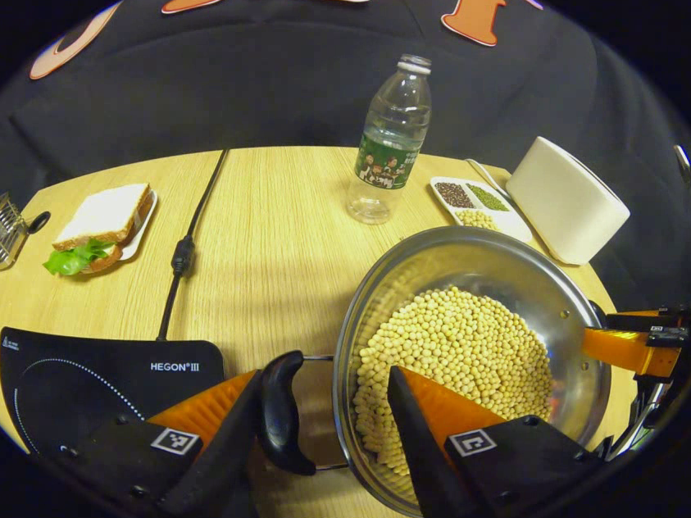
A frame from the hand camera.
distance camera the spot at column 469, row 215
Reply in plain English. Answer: The spot at column 469, row 215 sits about 0.278 meters away.
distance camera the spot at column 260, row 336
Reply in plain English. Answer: The spot at column 260, row 336 sits about 0.172 meters away.
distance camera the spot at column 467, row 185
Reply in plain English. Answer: The spot at column 467, row 185 sits about 0.342 meters away.
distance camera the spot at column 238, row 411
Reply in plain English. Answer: The spot at column 238, row 411 sits about 0.088 meters away.
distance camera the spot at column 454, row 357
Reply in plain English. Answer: The spot at column 454, row 357 sits about 0.177 meters away.
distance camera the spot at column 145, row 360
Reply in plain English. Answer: The spot at column 145, row 360 sits about 0.106 meters away.
